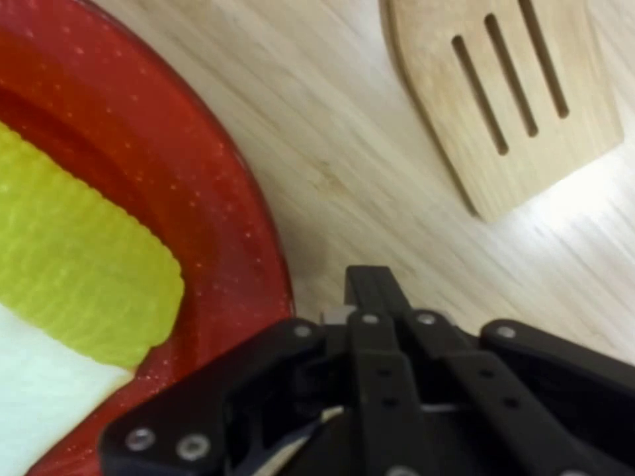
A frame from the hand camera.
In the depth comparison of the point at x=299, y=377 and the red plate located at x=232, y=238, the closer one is the point at x=299, y=377.
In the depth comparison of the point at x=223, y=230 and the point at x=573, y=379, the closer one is the point at x=573, y=379.
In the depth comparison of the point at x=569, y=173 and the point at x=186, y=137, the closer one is the point at x=186, y=137.
